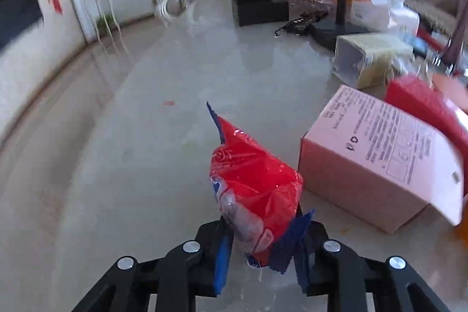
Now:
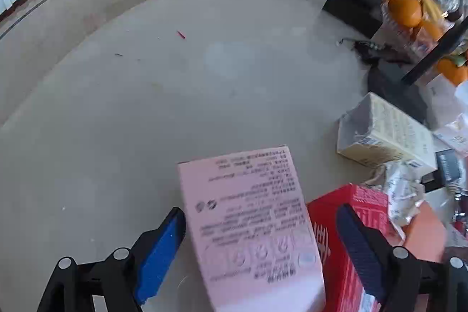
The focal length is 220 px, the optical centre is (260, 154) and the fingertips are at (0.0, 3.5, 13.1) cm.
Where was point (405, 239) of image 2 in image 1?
[443, 97]
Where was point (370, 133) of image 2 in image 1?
[365, 53]
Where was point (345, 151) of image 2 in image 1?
[359, 83]
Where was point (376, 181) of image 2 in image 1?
[395, 77]
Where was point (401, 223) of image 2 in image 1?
[430, 89]
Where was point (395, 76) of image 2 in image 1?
[331, 25]
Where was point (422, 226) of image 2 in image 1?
[442, 84]
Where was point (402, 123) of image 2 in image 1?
[370, 38]
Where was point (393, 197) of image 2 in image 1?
[413, 75]
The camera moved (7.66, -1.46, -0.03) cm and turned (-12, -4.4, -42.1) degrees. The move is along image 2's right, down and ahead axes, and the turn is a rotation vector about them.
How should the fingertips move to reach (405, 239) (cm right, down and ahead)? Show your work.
Match in image 1: (443, 97)
Lens distortion: too large to triangulate
Depth by eye ~ 14.5 cm
Right of the camera ~ 12.2 cm
Down from the camera ~ 7.2 cm
From the fingertips = (right, down, depth) - fingertips = (12.2, 7.2, 14.5) - (0.0, 3.5, 13.1) = (12.2, 3.7, 1.4) cm
If I closed now, would that point be between the fingertips? no
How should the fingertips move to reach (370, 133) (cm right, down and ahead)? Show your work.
Match in image 1: (365, 53)
Lens distortion: too large to triangulate
Depth by eye ~ 15.1 cm
Right of the camera ~ 8.3 cm
Down from the camera ~ -1.6 cm
From the fingertips = (right, down, depth) - fingertips = (8.3, -1.6, 15.1) - (0.0, 3.5, 13.1) = (8.3, -5.1, 2.0) cm
If I closed now, would that point be between the fingertips? no
